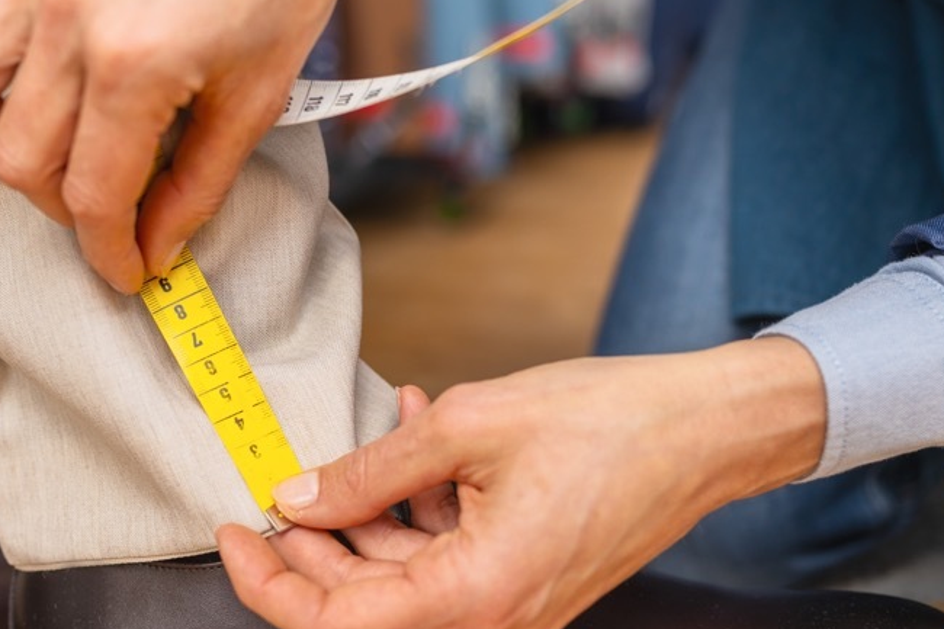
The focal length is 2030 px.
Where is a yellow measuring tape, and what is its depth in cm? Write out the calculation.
Pixel: (221, 379)
Edges: (169, 272), (288, 522)
Size in pixels = sqrt((288 - 169)**2 + (522 - 272)**2) = 277 px
Real size ~ 8.1 cm
Depth = focal length * real size / size in pixels = 2030 * 8.1 / 277 = 59.4 cm
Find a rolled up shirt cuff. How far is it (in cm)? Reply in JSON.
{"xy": [909, 363], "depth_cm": 57.0}
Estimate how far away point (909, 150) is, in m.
0.818
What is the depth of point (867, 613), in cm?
59.8
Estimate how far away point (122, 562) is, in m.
0.609
